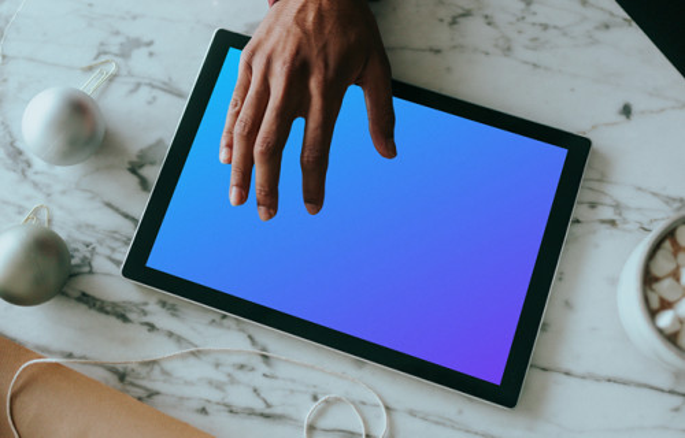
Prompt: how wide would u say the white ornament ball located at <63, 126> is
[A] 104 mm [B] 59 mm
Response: [B]

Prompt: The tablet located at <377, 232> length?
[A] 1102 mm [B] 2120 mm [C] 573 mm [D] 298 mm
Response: [D]

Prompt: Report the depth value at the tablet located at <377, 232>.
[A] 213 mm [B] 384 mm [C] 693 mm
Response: [C]

